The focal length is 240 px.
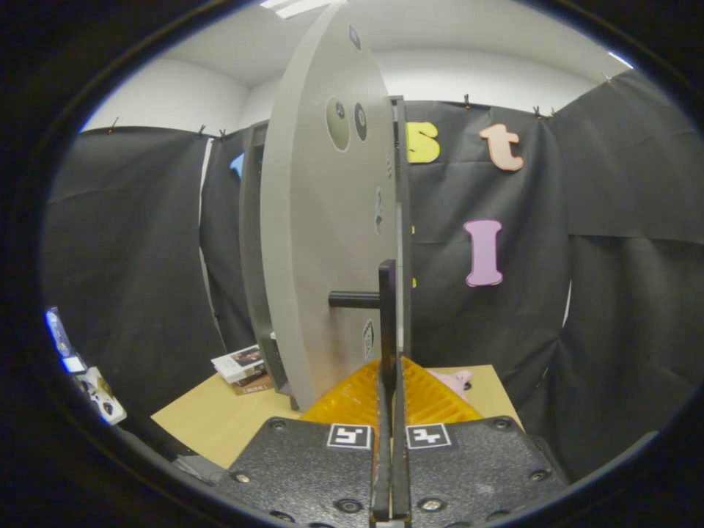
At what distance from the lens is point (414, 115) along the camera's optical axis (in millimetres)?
881

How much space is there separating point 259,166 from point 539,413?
181.0 cm

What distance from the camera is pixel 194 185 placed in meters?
1.064

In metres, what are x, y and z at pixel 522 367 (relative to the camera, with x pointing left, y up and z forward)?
(-0.850, -0.607, 0.888)

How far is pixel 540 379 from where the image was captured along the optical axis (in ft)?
2.796

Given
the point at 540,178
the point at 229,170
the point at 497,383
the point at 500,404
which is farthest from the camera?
the point at 229,170

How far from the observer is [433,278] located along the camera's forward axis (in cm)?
95.5

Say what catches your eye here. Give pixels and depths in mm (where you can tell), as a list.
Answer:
- pink shoe (455, 381): 630 mm
- tan tabletop (226, 418): 545 mm
- grey shoe cabinet door (322, 242)
- small booklet (241, 364): 742 mm

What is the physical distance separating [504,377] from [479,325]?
1.357 feet

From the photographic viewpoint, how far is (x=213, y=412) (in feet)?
1.845

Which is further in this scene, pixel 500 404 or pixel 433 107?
pixel 433 107

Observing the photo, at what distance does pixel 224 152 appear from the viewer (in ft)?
3.673

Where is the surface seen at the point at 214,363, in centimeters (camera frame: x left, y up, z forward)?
(54.5, -41.8, 73.6)

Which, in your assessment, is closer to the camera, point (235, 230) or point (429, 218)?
point (429, 218)

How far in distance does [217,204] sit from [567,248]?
1.764 meters

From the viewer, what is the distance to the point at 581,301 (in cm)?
66.7

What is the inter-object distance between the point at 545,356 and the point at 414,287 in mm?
835

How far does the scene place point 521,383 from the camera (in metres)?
0.896
